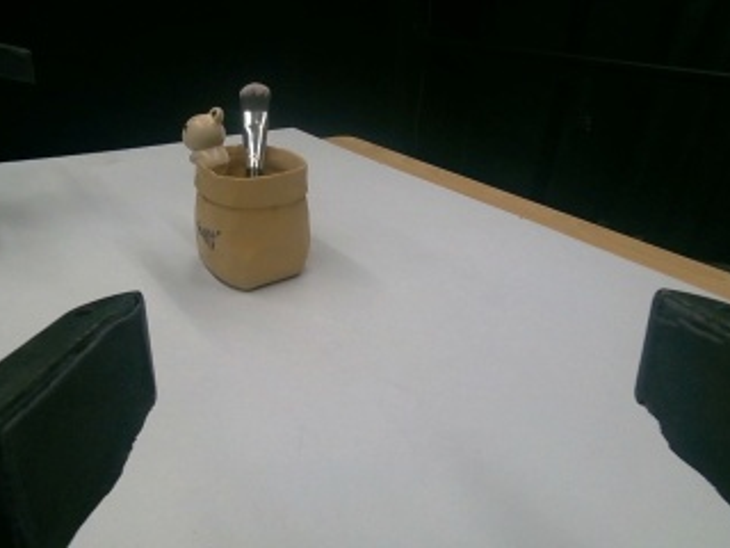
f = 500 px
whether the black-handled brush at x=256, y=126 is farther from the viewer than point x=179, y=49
No.

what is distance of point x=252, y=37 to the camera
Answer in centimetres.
102.0 centimetres.

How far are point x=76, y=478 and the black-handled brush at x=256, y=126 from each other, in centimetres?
31.2 centimetres.

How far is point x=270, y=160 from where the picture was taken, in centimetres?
34.8 centimetres.

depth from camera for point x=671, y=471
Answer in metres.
0.221 metres.

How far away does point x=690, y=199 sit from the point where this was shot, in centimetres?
183.1 centimetres.

